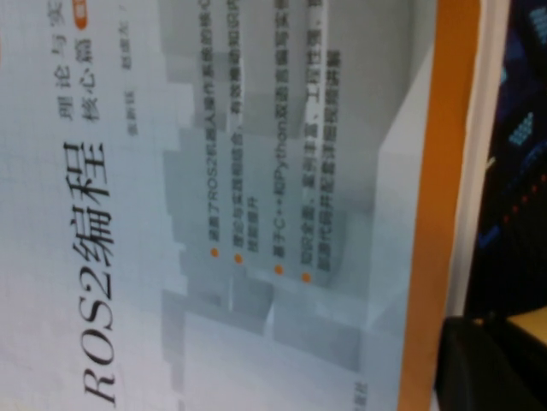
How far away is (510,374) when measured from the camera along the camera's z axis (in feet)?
0.291

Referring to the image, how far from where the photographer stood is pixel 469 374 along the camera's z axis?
0.303 feet

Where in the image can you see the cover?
(257,171)

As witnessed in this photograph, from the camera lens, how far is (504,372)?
9.0 centimetres

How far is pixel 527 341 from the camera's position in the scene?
10.1 cm
